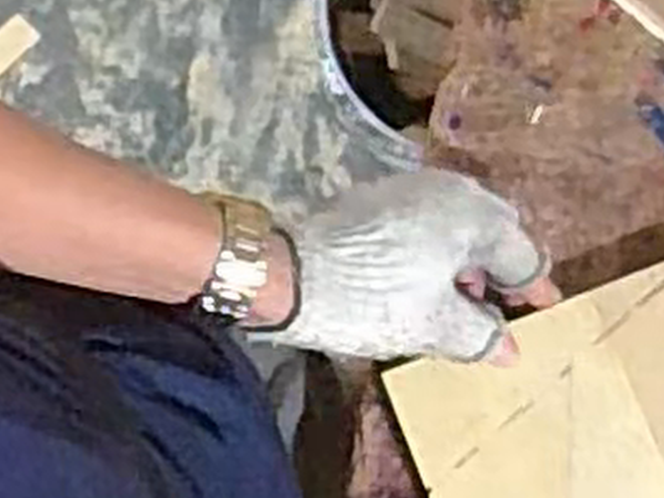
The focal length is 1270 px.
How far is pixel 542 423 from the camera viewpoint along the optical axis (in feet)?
1.866

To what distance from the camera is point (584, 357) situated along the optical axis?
57.0 cm

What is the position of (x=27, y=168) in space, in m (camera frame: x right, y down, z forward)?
(-0.108, -0.028, 0.468)

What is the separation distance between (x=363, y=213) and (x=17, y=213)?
0.136 m

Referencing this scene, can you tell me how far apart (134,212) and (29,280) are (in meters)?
0.050

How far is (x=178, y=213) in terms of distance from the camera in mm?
487

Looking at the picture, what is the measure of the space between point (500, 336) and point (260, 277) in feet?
0.399

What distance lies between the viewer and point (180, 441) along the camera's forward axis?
18.91 inches

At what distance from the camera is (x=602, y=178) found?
611 mm

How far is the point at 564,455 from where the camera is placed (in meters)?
0.565

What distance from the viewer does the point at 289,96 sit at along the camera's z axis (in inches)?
56.14

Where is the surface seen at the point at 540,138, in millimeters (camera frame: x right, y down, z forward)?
(103, -54, 621)

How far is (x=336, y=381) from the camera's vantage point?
2.504 ft

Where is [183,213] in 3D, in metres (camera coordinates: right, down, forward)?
(-0.055, -0.013, 0.487)

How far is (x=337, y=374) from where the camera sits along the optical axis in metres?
0.761
